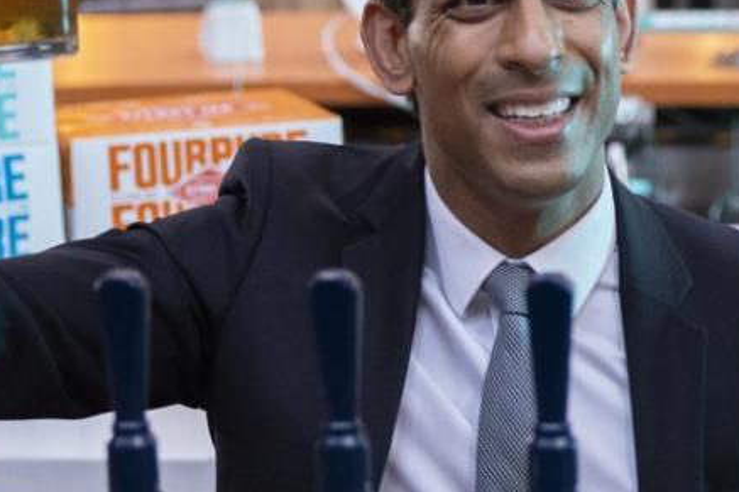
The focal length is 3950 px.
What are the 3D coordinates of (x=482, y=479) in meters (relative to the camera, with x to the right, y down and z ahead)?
(0.07, 0.15, 2.56)

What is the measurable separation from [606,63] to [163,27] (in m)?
4.50

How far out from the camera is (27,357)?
266cm

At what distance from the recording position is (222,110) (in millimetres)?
4383

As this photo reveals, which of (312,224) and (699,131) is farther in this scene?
(699,131)

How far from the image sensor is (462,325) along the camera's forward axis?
2762 millimetres

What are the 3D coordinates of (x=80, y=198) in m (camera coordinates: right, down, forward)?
(-0.31, -0.05, 4.19)

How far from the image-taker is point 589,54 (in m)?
2.58

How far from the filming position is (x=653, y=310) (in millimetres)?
2714

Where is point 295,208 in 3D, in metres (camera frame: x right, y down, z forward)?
(-0.05, -0.03, 2.92)

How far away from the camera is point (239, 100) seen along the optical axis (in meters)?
4.50

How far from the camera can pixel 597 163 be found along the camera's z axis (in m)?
2.76

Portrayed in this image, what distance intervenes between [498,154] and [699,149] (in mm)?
3750

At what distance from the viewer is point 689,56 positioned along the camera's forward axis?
21.4ft

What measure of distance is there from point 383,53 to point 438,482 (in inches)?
13.7

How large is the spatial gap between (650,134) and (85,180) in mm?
2022

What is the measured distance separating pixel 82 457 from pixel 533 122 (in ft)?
3.89

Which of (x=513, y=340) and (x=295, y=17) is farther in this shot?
(x=295, y=17)

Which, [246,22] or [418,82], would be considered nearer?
[418,82]

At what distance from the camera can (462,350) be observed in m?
2.74

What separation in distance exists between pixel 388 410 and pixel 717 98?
11.9ft
